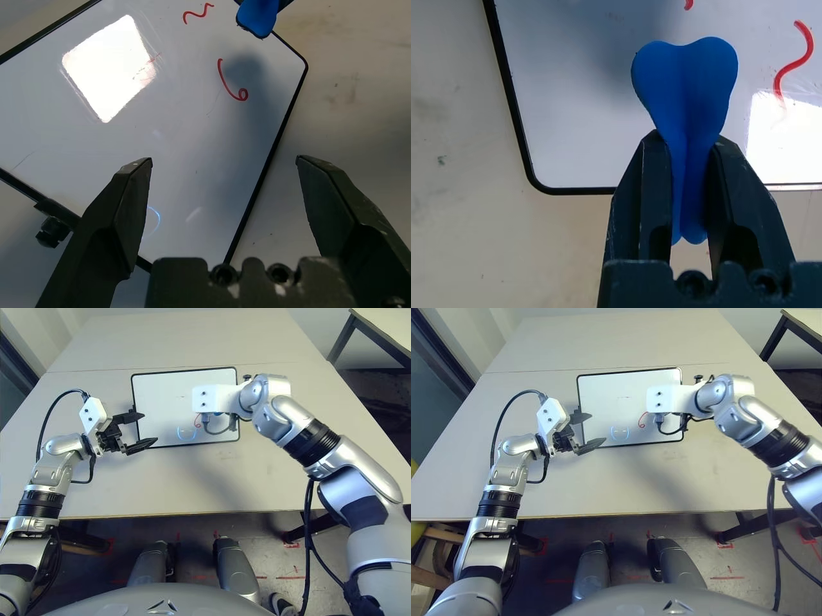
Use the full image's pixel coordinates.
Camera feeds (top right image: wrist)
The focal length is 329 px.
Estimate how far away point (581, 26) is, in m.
0.16
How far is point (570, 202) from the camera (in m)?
0.21
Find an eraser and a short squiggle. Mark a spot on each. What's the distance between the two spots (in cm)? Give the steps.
Eraser: at (685, 98), depth ≈ 10.5 cm
Short squiggle: at (808, 50), depth ≈ 16.6 cm
Gap across the image ≈ 7.3 cm
Depth gap = 16.6 − 10.5 = 6.1 cm
Distance = √(gap across the image² + depth gap²) = √(7.3² + 6.1²) = 9.5 cm
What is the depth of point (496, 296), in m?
0.20
